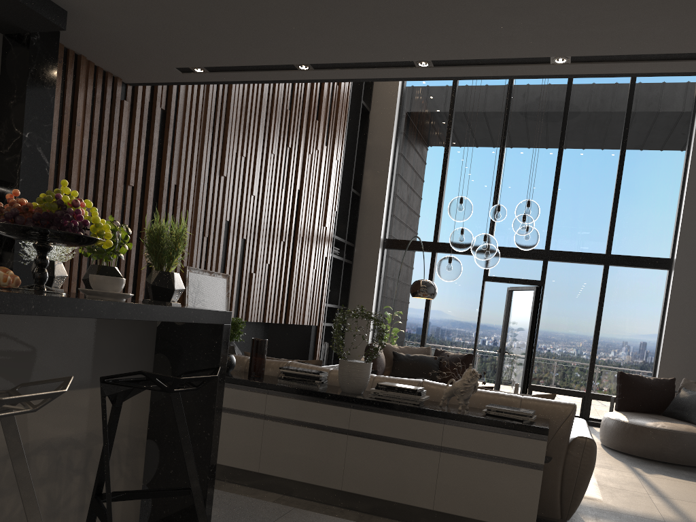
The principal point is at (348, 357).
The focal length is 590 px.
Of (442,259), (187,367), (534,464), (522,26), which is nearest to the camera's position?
(187,367)

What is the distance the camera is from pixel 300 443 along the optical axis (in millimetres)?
3760

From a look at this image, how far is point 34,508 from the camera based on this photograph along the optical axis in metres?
1.41

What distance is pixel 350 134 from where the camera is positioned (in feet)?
30.3

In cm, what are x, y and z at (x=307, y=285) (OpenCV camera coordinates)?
(-52, -94, 772)

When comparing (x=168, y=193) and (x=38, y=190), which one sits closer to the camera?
(x=38, y=190)

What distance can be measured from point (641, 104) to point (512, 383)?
14.7ft

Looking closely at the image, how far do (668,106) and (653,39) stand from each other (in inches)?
268

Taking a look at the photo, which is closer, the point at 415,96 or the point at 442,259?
the point at 442,259

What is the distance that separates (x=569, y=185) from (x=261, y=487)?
7241 millimetres

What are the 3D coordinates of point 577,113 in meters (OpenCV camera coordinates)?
(3.42, -3.64, 8.87)

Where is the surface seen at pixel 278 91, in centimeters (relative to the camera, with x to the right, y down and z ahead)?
(-74, -282, 630)

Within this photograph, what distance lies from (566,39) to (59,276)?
2586mm

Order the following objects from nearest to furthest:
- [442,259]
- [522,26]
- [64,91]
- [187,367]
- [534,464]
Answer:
[187,367] → [522,26] → [534,464] → [64,91] → [442,259]

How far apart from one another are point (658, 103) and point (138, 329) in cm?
891

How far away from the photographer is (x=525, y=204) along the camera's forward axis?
542 cm

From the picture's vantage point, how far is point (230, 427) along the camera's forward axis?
3.92 m

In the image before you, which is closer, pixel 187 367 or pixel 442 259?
pixel 187 367

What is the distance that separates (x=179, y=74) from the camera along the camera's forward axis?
12.9ft

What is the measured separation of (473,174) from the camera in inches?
369

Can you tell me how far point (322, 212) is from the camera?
7893mm

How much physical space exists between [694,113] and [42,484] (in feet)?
30.9

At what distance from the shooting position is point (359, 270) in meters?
9.75
